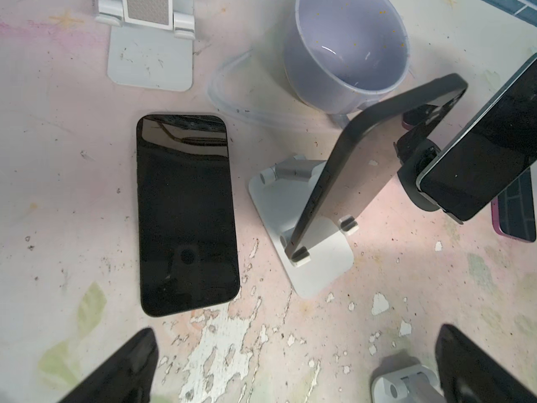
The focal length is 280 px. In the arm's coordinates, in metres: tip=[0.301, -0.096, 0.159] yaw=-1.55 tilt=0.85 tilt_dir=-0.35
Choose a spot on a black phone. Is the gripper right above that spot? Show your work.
Black phone: pixel (186, 218)
Where the gripper would land: (222, 302)
Gap right in the picture ≈ -0.033 m
Gap up in the picture ≈ 0.060 m
Picture right, in the arm's axes = (cos(yaw), sin(yaw)) = (cos(-1.55), sin(-1.55)) = (0.021, -1.000)
Picture up, in the arm's axes = (-sin(yaw), cos(yaw)) = (1.000, 0.021)
Move = gap right * picture right + gap up * picture up = -0.033 * (0.021, -1.000) + 0.060 * (1.000, 0.021) = (0.059, 0.034) m
New position = tip + move = (0.301, -0.096) + (0.059, 0.034) = (0.360, -0.062) m
Length of the move = sqrt(0.059^2 + 0.034^2) = 0.068 m
Lined up (within 0.02 m)? 0.068 >= 0.02, so no
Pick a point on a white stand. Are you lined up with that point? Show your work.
White stand: pixel (281, 187)
Where the gripper would land: (222, 302)
Gap right in the picture ≈ 0.046 m
Gap up in the picture ≈ 0.089 m
Picture right, in the arm's axes = (cos(yaw), sin(yaw)) = (cos(-1.55), sin(-1.55)) = (0.021, -1.000)
Picture up, in the arm's axes = (-sin(yaw), cos(yaw)) = (1.000, 0.021)
Move = gap right * picture right + gap up * picture up = 0.046 * (0.021, -1.000) + 0.089 * (1.000, 0.021) = (0.090, -0.044) m
New position = tip + move = (0.301, -0.096) + (0.090, -0.044) = (0.391, -0.140) m
Length of the move = sqrt(0.090^2 + (-0.044)^2) = 0.100 m
Lined up (within 0.02 m)? 0.100 >= 0.02, so no
